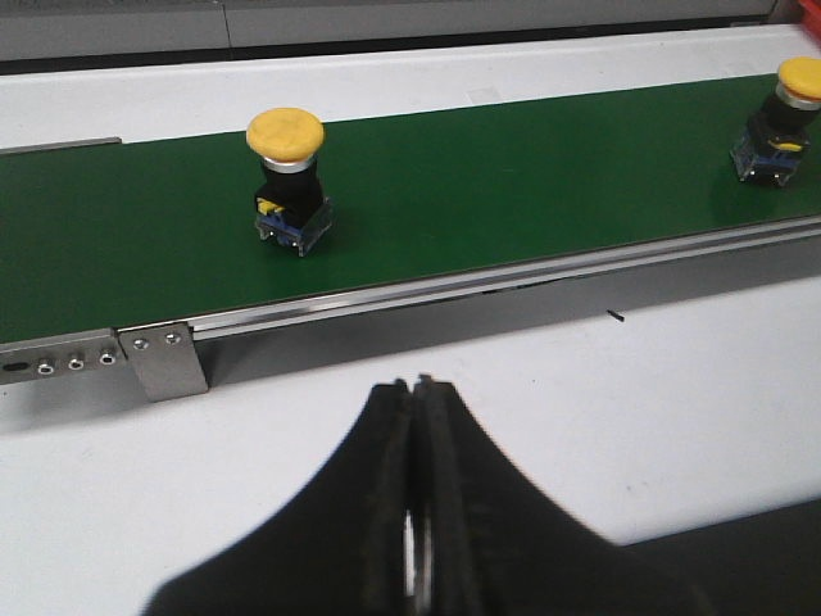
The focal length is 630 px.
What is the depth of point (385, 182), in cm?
40.4
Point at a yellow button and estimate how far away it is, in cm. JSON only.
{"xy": [286, 134], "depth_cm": 31.1}
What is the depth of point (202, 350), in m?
0.396
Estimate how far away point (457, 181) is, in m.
0.409
